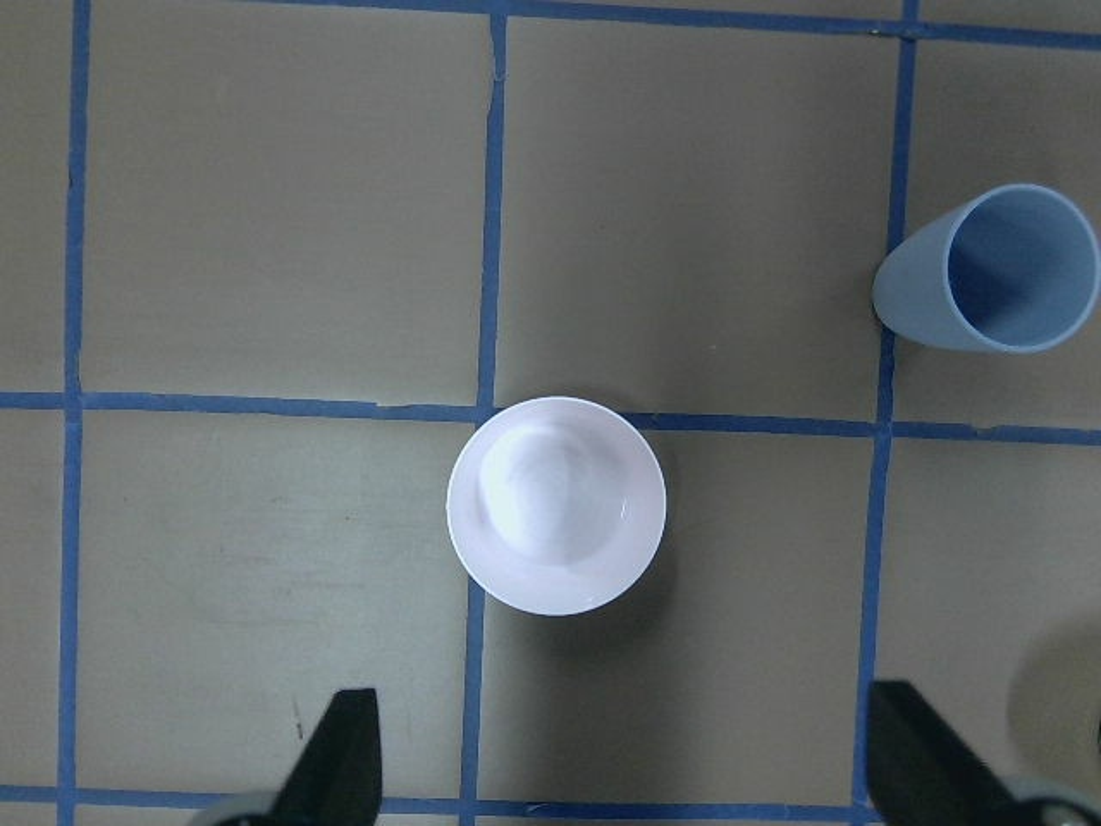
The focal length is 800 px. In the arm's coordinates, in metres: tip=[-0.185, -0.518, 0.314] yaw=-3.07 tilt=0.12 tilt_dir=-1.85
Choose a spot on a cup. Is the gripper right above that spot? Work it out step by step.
Cup: pixel (1000, 276)
Where the gripper would land: (558, 513)
Error right in the image ≈ 0.244 m
Error up in the image ≈ 0.131 m
Image right, in the arm's axes = (cos(yaw), sin(yaw)) = (cos(-3.07), sin(-3.07)) = (-0.997, -0.072)
Image up, in the arm's axes = (-sin(yaw), cos(yaw)) = (0.072, -0.997)
Move = error right × image right + error up × image up = 0.244 × (-0.997, -0.072) + 0.131 × (0.072, -0.997) = (-0.234, -0.148) m
Target = tip + move = (-0.185, -0.518) + (-0.234, -0.148) = (-0.419, -0.666) m
Distance to move = √((-0.234)² + (-0.148)²) = 0.277 m
Lined up (within 0.02 m)? 0.277 ≥ 0.02, so no
